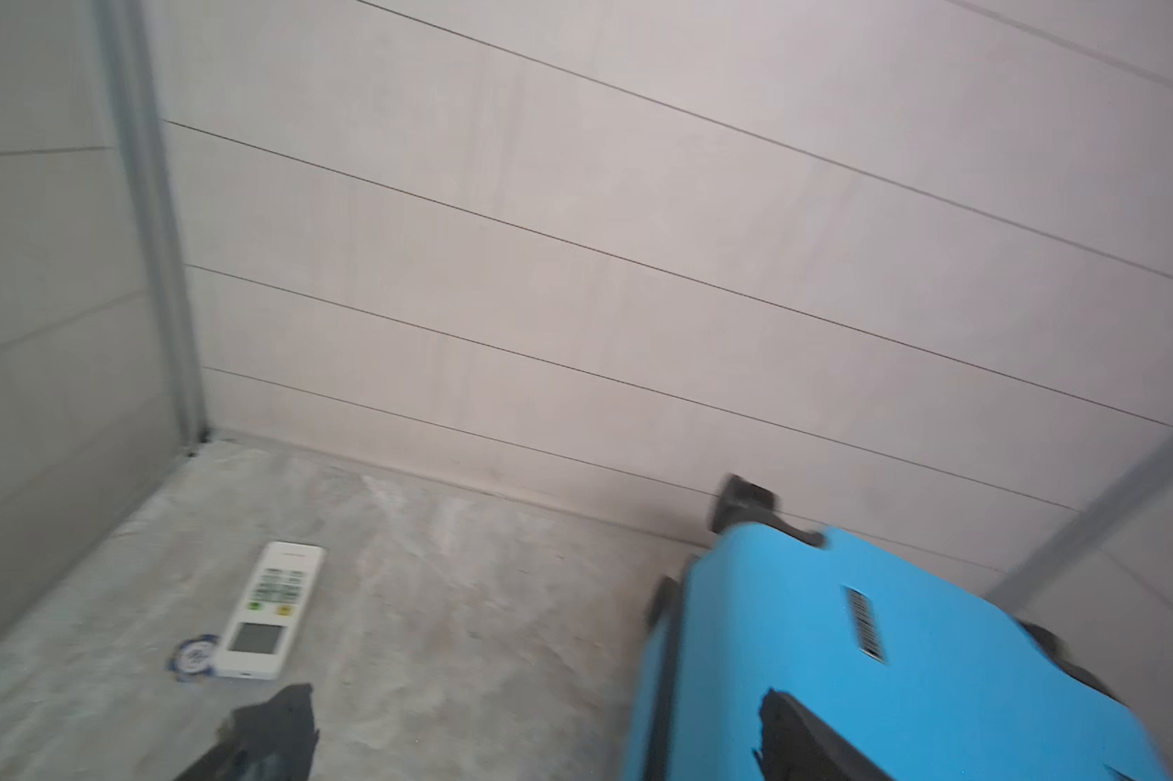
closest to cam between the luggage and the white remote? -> luggage
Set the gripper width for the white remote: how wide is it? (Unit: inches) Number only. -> 2.4
